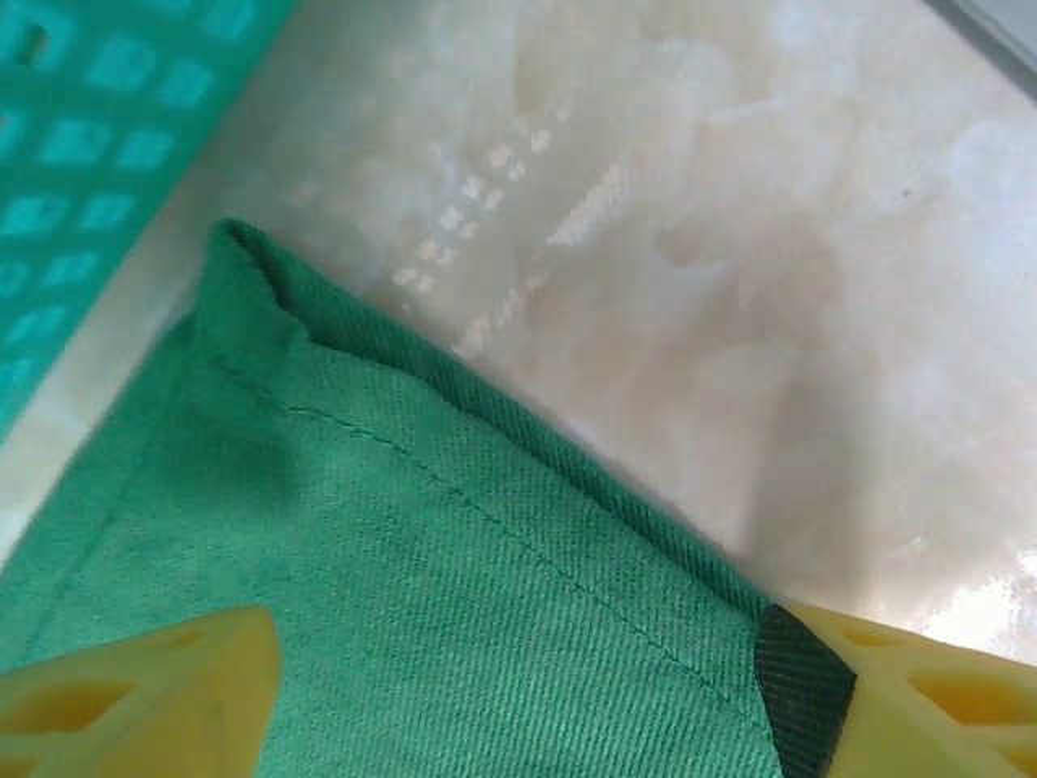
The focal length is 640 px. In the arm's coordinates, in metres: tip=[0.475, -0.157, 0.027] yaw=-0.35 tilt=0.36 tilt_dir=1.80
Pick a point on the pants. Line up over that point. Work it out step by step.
Pants: at (407, 553)
Spot straight below the gripper: (538, 595)
Error right in the image ≈ -0.023 m
Error up in the image ≈ 0.005 m
Image right, in the arm's axes = (cos(yaw), sin(yaw)) = (cos(-0.35), sin(-0.35)) = (0.939, -0.343)
Image up, in the arm's axes = (-sin(yaw), cos(yaw)) = (0.343, 0.939)
Move = error right × image right + error up × image up = -0.023 × (0.939, -0.343) + 0.005 × (0.343, 0.939) = (-0.020, 0.013) m
New position = tip + move = (0.475, -0.157) + (-0.020, 0.013) = (0.455, -0.144) m
Distance to move = √((-0.020)² + 0.013²) = 0.024 m
Lined up already (within 0.02 m)? 0.024 ≥ 0.02, so no
